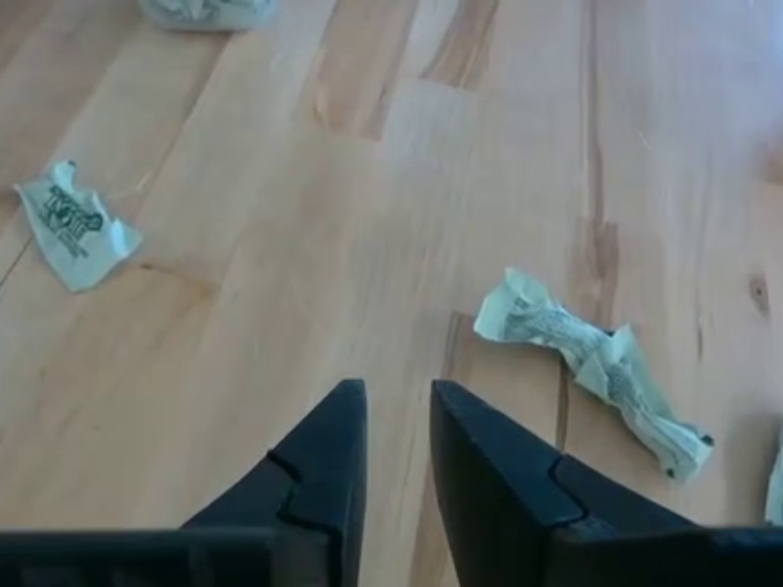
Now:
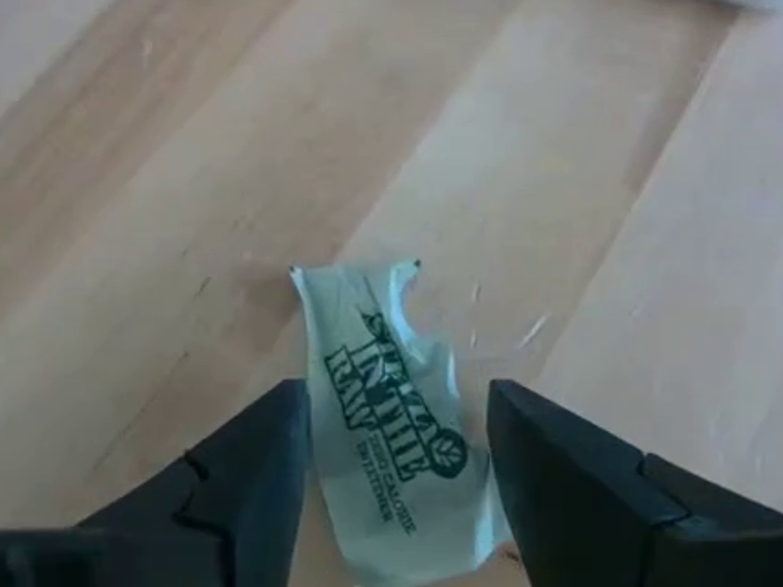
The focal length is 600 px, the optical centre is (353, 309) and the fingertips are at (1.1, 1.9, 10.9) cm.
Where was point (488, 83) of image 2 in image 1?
[107, 89]
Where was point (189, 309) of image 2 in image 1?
out of view
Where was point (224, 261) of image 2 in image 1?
out of view
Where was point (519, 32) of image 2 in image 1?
[121, 65]
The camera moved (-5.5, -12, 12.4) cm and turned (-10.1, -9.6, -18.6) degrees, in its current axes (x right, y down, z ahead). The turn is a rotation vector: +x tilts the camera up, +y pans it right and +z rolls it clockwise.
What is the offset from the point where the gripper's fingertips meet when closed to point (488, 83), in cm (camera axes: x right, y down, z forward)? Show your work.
Match in image 1: (107, 89)
Lens distortion: small
With the camera's turn undone = (107, 89) rotated by (10.1, 9.6, 18.6) degrees = (302, -83)
Parallax in x = 302 - 488 = -186 px
Pixels from centre = 302 - 353 = -51 px
Depth = (focal length * move right - pixels from centre * move ahead) / parallax = (600 * (-5.5) - (-51) * 12.4) / (-186) = (-3300 - (-632.4)) / (-186) = -2667.6 / (-186) = 14.3 cm
Right of the camera = (x - centre x) * depth / focal length = (488 - 353) * 14.3 / 600 = 3.2 cm
Down from the camera = (y - centre y) * depth / focal length = (83 - 309) * 14.3 / 600 = -5.4 cm
From the fingertips = (right, down, depth) - fingertips = (3.2, -5.4, 14.3) - (1.1, 1.9, 10.9) = (2.1, -7.3, 3.4) cm
Would closing now pinch that exact spot? no
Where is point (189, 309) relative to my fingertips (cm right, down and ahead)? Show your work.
Match in image 1: out of view, so can't triangulate
Depth ≈ 11.5 cm
Right of the camera = (x - centre x) * depth / focal length = (189 - 353) * 11.5 / 600 = -3.1 cm
Down from the camera = (y - centre y) * depth / focal length = (309 - 309) * 11.5 / 600 = 0.0 cm
From the fingertips = (right, down, depth) - fingertips = (-3.1, 0.0, 11.5) - (1.1, 1.9, 10.9) = (-4.2, -1.9, 0.6) cm
Would closing now pinch that exact spot? maybe
